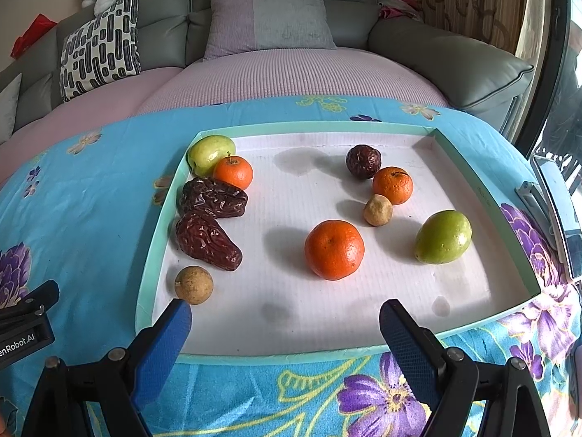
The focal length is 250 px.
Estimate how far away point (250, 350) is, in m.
0.143
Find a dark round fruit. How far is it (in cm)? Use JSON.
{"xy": [363, 160], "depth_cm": 21.5}
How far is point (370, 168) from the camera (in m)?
0.216
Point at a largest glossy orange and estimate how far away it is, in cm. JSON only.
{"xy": [334, 245], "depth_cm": 15.1}
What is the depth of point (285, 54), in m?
0.556
